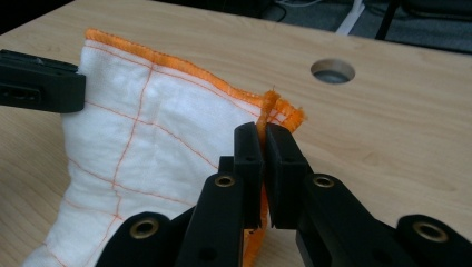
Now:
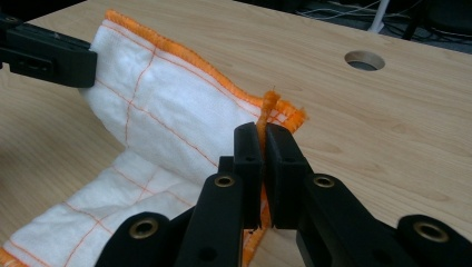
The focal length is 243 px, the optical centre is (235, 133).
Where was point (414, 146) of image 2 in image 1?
[388, 181]
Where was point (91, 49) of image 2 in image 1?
moved
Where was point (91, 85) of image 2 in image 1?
moved
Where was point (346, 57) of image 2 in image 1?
[313, 67]
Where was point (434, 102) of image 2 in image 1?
[410, 120]
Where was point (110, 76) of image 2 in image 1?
moved
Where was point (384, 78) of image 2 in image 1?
[354, 92]
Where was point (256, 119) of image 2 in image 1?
moved
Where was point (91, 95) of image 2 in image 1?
moved
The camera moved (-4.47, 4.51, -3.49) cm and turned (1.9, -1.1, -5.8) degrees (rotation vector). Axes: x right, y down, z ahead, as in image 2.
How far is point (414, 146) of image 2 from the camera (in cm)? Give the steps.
Match in image 1: (388, 181)
Lens distortion: small
With the camera's turn undone = (388, 181) rotated by (-1.9, 1.1, 5.8) degrees = (390, 206)
Disparity in y = 206 - 146 = 60 px
Pixels from centre = 206 - 133 = 73 px
Depth = (focal length * move down - pixels from centre * move ahead) / disparity = (243 * 4.51 - 73 * (-3.49)) / 60 = (1095.93 - (-254.77)) / 60 = 1350.7 / 60 = 22.5 cm
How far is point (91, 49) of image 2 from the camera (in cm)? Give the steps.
Match in image 1: it moved, so can't triangulate
Depth by eye: about 14.3 cm
